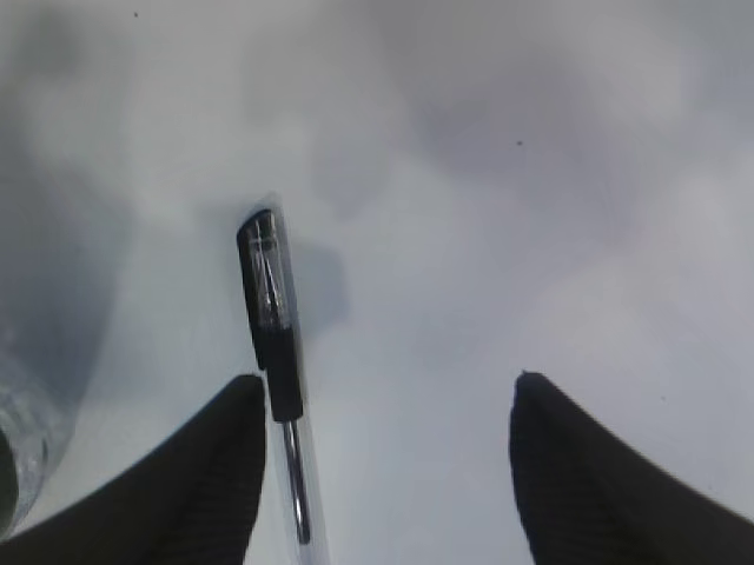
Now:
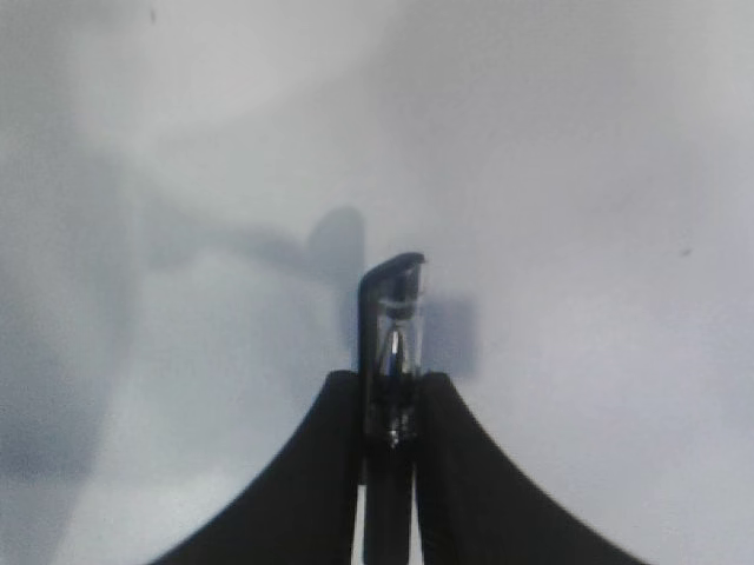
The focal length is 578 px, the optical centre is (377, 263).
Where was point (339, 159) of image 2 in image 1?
[262, 102]
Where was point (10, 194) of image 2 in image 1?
[48, 140]
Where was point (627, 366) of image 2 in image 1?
[476, 234]
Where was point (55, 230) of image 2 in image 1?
[79, 162]
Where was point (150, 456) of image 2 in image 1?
[151, 317]
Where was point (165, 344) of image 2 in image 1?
[156, 236]
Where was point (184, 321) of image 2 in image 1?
[168, 220]
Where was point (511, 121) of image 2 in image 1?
[373, 69]
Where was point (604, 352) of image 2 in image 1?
[459, 225]
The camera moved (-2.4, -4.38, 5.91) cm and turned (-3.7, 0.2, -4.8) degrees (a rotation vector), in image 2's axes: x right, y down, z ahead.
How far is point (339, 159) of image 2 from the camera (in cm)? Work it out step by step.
In image 1: (262, 102)
Lens distortion: small
Without the rotation = (262, 102) rotated by (3.7, -0.2, 4.8) degrees = (273, 51)
Disparity in y = 51 - 159 = -108 px
Pixels from centre = 51 - 263 = -212 px
Depth = (focal length * move down - pixels from centre * move ahead) / disparity = (578 * (-4.38) - (-212) * 5.91) / (-108) = (-2531.64 - (-1252.92)) / (-108) = -1278.72 / (-108) = 11.8 cm
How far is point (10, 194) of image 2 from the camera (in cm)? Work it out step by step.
In image 1: (48, 140)
Lens distortion: small
Without the rotation = (48, 140) rotated by (3.7, -0.2, 4.8) degrees = (53, 72)
Disparity in y = 72 - 194 = -122 px
Pixels from centre = 72 - 263 = -191 px
Depth = (focal length * move down - pixels from centre * move ahead) / disparity = (578 * (-4.38) - (-191) * 5.91) / (-122) = (-2531.64 - (-1128.81)) / (-122) = -1402.83 / (-122) = 11.5 cm
